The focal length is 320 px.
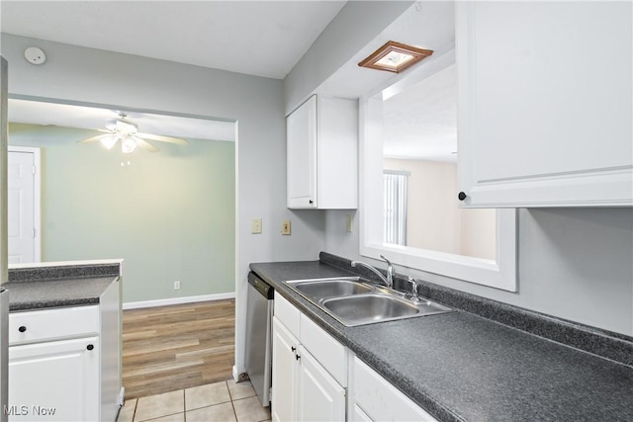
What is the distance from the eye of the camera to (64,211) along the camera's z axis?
3820 millimetres

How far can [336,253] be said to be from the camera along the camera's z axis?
240 centimetres

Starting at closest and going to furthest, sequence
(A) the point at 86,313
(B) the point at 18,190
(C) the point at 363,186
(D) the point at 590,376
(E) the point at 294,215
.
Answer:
(D) the point at 590,376, (A) the point at 86,313, (C) the point at 363,186, (E) the point at 294,215, (B) the point at 18,190

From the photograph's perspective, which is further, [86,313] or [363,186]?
[363,186]

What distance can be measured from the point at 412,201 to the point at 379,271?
4.30m

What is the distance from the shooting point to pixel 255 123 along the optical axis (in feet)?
8.12

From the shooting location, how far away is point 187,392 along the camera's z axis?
2.24 meters

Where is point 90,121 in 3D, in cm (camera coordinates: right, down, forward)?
(-253, -101, 354)

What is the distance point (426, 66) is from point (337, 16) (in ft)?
1.83

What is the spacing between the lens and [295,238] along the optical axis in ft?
8.44

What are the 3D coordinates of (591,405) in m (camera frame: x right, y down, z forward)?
(0.59, 0.42, 0.68)

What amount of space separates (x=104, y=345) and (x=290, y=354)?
1.02m

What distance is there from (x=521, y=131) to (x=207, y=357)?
289cm

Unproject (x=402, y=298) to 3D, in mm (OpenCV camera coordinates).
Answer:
(398, 410, 1471)

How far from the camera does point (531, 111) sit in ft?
2.48

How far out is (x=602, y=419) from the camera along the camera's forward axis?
24.9 inches

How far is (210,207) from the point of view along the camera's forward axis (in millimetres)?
4473

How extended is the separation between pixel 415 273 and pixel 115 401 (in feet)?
6.40

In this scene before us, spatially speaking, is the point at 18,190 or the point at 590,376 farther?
the point at 18,190

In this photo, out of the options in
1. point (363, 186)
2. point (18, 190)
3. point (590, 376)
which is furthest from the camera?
point (18, 190)

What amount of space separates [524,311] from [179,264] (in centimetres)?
416

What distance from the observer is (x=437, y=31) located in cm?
129

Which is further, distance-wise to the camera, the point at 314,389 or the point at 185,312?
the point at 185,312
